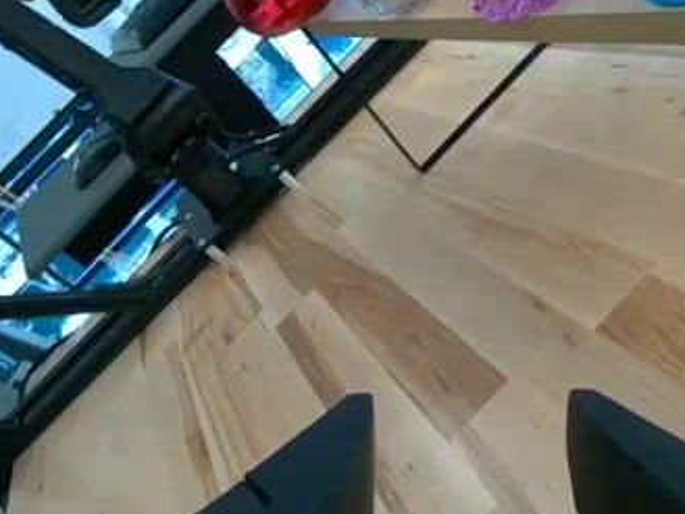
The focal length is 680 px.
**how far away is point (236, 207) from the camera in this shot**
That's 719 mm.

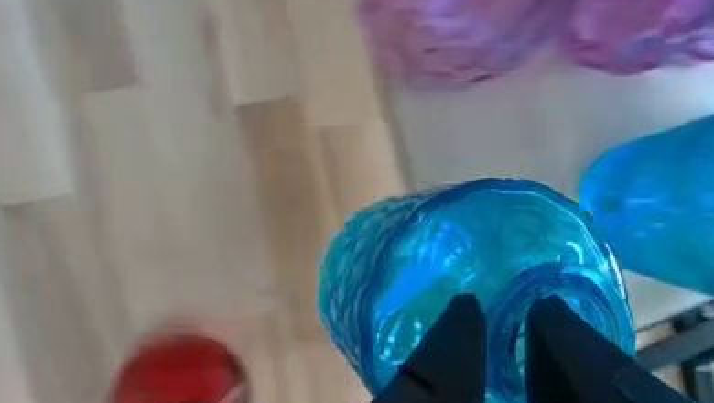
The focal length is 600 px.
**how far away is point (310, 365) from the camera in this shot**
That's 362 mm.

